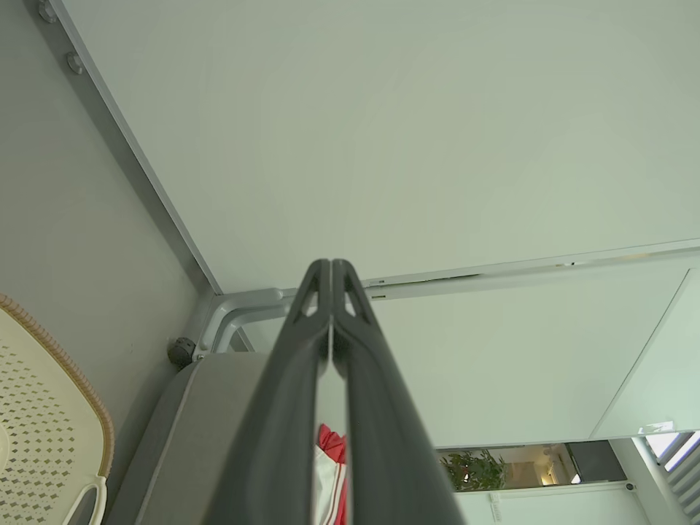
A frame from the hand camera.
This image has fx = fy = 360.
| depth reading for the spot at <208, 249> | 81 cm |
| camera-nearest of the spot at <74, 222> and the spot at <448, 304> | The spot at <74, 222> |
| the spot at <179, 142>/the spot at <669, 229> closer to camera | The spot at <179, 142> |
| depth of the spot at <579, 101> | 61 cm |
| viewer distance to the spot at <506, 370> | 112 cm |
